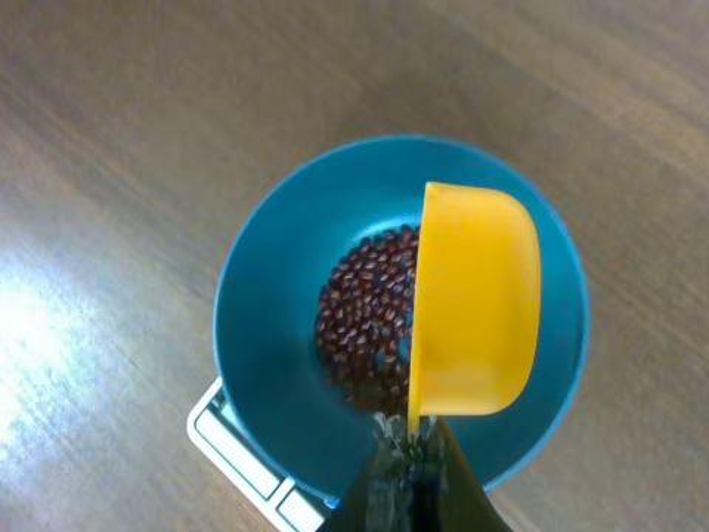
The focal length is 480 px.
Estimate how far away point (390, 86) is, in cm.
35.7
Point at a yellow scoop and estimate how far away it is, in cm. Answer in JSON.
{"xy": [476, 311], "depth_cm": 9.3}
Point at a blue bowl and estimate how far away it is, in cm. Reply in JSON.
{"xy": [347, 197], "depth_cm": 26.0}
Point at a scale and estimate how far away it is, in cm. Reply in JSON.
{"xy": [293, 509], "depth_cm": 27.9}
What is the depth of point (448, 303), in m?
0.09
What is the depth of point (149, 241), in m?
0.34
